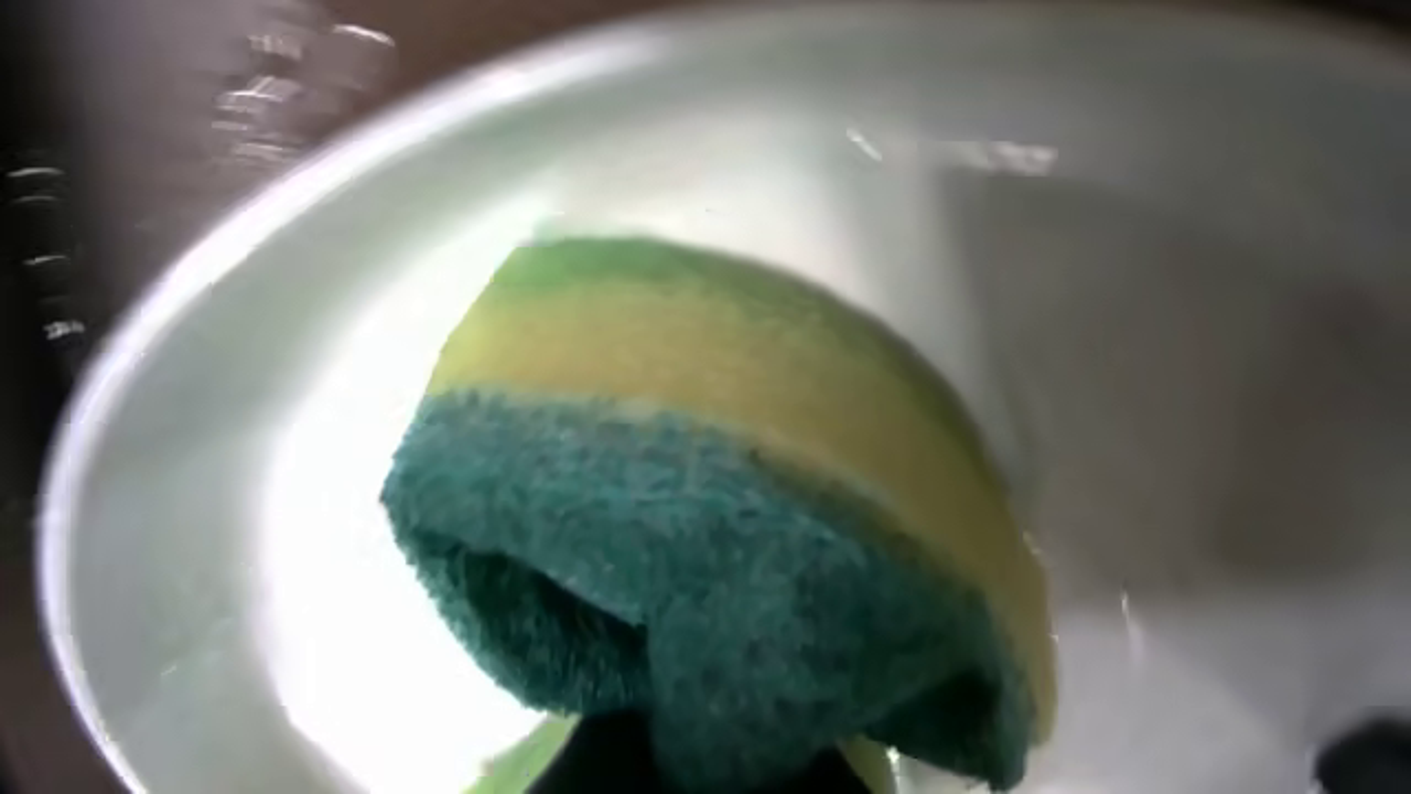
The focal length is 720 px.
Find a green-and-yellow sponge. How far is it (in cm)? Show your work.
Pixel: (708, 537)
Endpoints: (648, 712), (869, 318)
Size in pixels = sqrt((869 - 648)^2 + (712 - 318)^2) = 452 px
Actual size ≈ 4.5 cm
Depth = focal length * actual size / size in pixels = 720 * 4.5 / 452 = 7.2 cm
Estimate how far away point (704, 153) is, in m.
0.068
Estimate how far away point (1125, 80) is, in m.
0.062
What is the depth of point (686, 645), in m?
0.069
